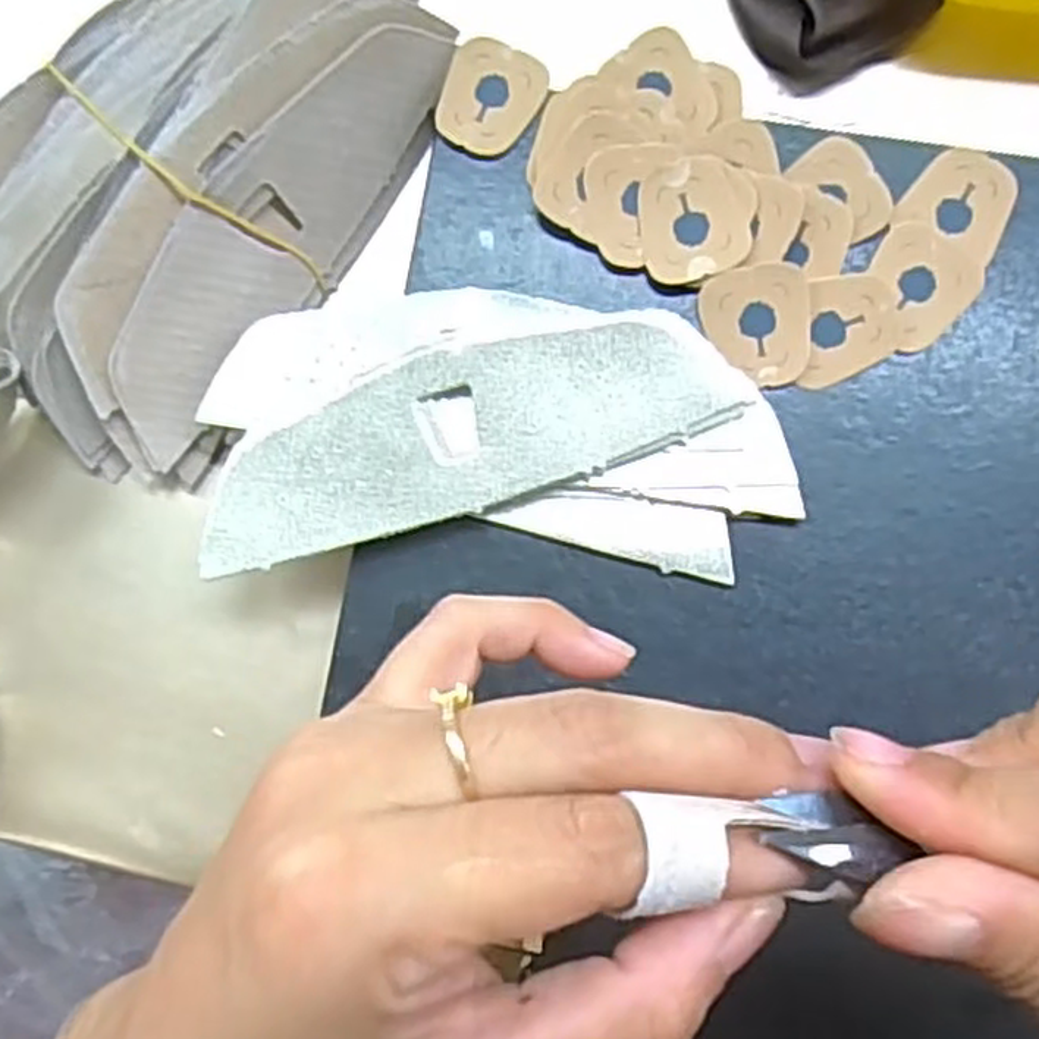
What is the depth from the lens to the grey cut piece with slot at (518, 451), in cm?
32.0
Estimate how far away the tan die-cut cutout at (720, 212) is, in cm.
32.6
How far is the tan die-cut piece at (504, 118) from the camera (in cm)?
34.2
